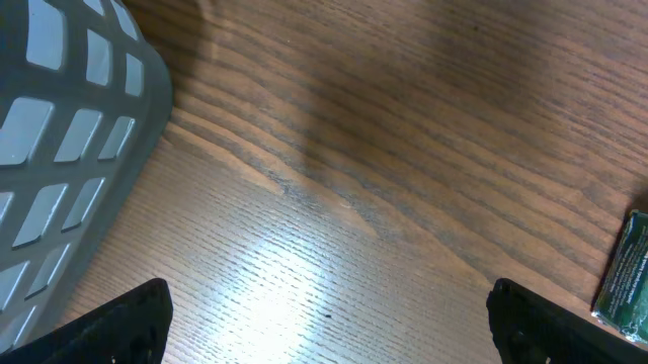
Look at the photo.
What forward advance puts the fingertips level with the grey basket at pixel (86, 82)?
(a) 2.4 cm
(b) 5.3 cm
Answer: b
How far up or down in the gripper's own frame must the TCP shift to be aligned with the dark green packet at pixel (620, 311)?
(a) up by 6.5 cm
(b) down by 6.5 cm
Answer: b
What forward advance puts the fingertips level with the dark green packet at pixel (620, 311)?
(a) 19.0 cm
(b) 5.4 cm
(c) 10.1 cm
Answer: b
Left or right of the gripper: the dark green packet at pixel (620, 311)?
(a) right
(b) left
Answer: a
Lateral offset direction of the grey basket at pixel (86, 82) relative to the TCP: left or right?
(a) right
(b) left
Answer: b
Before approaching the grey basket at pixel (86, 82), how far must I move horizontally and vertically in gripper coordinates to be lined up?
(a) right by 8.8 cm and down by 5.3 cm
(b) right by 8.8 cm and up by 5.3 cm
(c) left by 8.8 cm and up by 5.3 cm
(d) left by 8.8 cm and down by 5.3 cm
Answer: c
